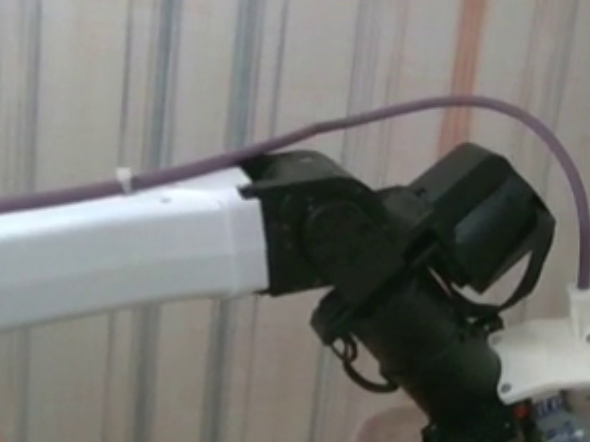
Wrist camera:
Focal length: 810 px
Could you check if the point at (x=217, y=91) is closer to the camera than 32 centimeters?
No
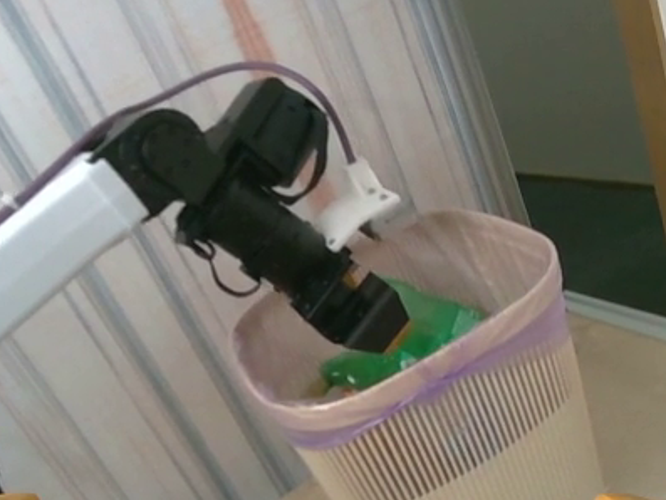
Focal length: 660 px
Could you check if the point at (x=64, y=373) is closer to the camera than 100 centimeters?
Yes
